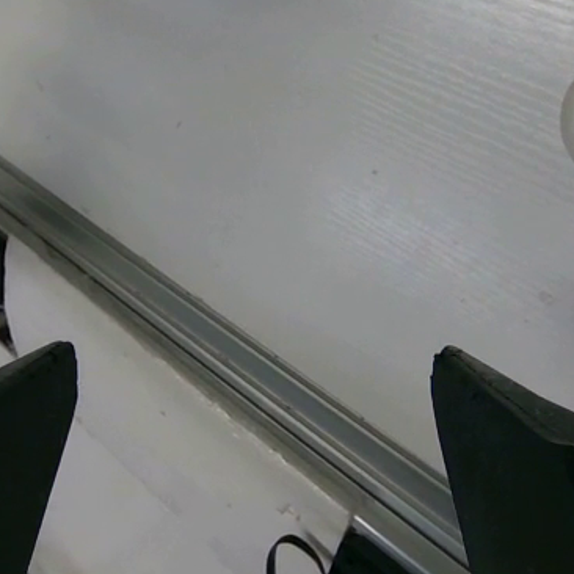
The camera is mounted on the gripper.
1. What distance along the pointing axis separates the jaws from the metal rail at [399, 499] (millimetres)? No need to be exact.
52 mm
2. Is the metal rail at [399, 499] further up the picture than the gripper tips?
no
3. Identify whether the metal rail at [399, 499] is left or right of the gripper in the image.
right
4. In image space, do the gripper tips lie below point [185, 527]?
no
